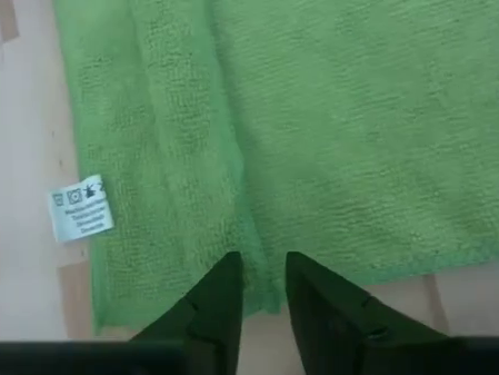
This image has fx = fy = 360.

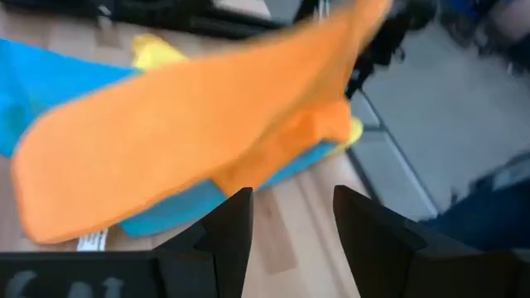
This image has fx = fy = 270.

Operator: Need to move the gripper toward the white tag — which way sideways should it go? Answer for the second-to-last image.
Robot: left
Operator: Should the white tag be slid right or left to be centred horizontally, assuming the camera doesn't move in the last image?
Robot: right
